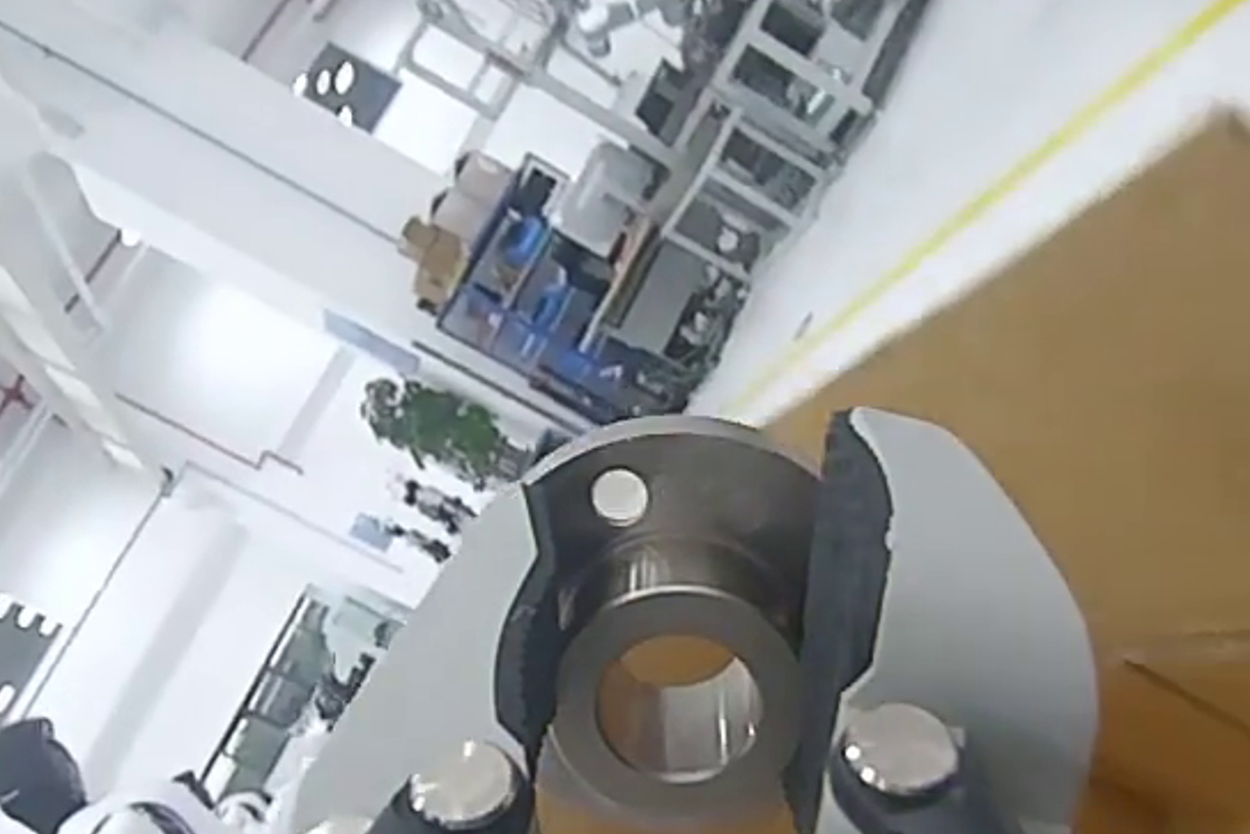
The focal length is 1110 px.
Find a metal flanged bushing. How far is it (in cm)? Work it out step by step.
Location: (681, 524)
Edge pixels: (672, 421), (672, 828)
Span in pixels = 828 - 421 = 407 px
Actual span ~ 4.5 cm
Distance from the camera = focal length * actual span / span in pixels = 1110 * 4.5 / 407 = 12.3 cm
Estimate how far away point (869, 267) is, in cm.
418.3
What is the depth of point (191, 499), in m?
7.488
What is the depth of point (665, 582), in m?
0.115
